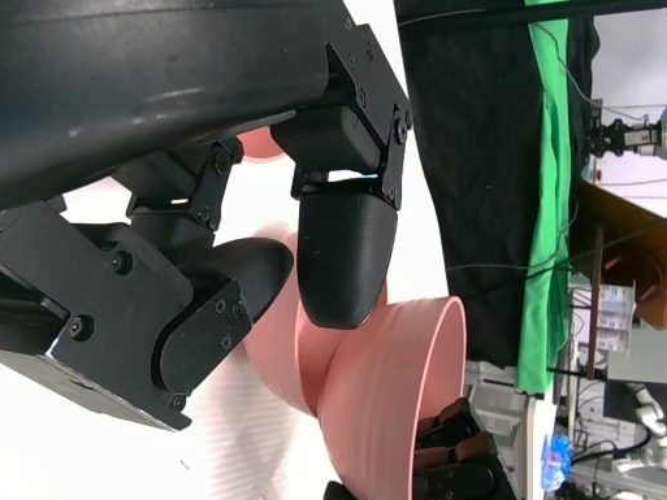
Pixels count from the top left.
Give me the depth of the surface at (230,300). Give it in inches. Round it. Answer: 4
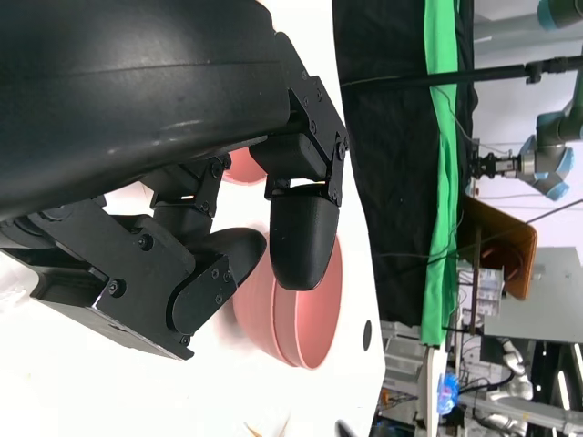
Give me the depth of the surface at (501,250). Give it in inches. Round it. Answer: 45
